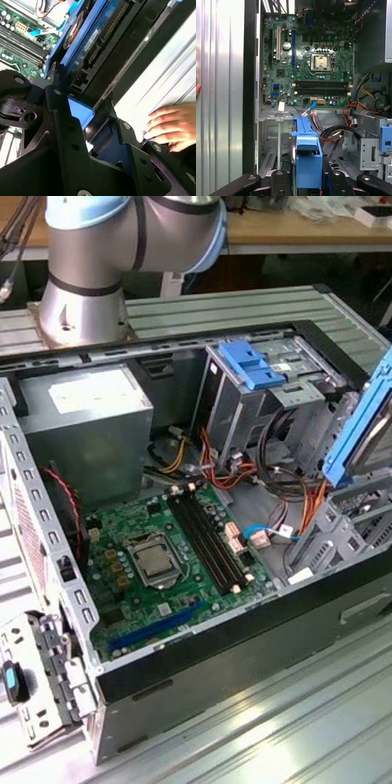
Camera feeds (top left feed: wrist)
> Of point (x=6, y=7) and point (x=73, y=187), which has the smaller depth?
point (x=73, y=187)
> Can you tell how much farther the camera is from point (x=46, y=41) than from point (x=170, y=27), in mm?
about 140 mm
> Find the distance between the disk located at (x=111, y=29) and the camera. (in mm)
about 132 mm
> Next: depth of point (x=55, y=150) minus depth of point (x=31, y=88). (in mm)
about -32 mm
